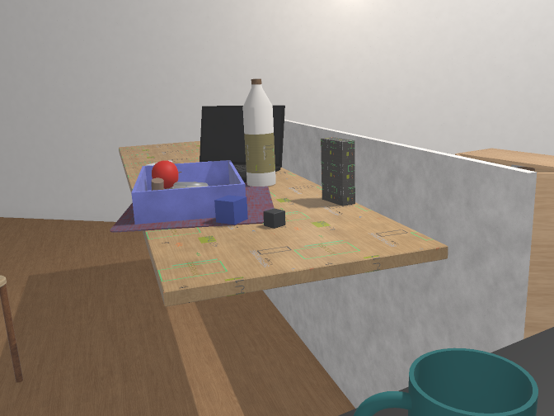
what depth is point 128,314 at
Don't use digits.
two hundred eighty-one centimetres

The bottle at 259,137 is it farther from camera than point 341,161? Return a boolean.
true

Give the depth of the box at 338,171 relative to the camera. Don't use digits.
one hundred thirty-one centimetres

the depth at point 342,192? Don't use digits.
one hundred thirty-one centimetres

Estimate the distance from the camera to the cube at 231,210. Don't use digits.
one hundred eighteen centimetres

